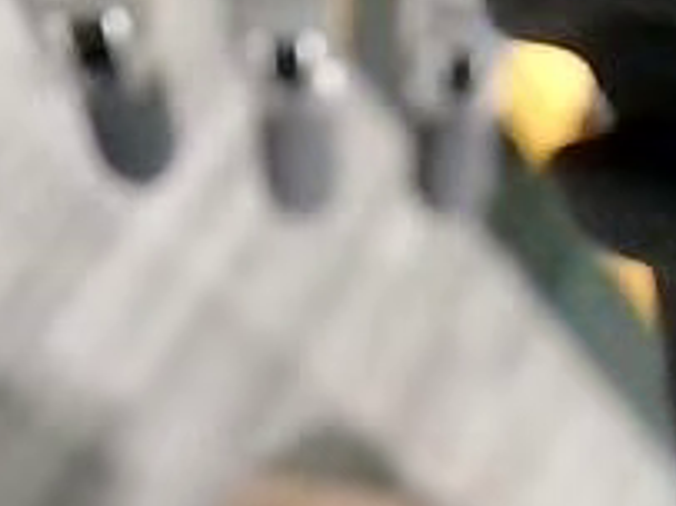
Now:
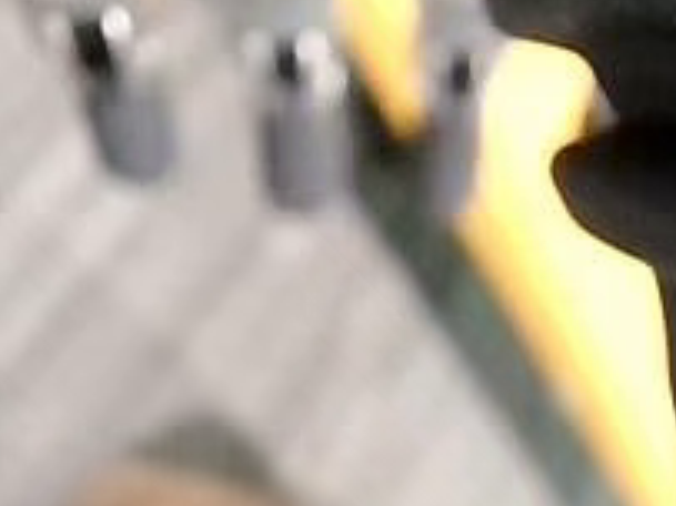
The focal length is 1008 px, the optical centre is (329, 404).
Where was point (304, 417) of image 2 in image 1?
[426, 417]
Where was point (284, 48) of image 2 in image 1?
on the gripper
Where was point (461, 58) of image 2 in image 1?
on the gripper
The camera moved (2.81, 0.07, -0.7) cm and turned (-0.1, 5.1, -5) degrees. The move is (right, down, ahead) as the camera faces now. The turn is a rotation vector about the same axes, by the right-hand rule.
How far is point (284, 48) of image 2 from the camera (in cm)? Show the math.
In image 1: it moves with the camera, so can't triangulate
Estimated depth ≈ 14.1 cm
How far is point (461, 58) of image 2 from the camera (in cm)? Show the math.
In image 1: it moves with the camera, so can't triangulate
Estimated depth ≈ 13.8 cm
